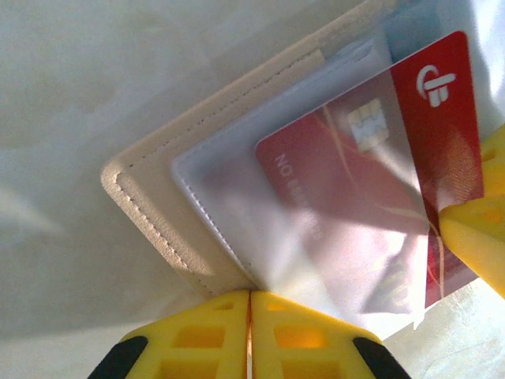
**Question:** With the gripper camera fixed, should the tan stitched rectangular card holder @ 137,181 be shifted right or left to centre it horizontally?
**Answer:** right

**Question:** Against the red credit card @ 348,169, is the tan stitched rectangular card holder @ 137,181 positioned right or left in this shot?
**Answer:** left

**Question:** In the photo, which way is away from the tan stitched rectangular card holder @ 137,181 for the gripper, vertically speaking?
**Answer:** down

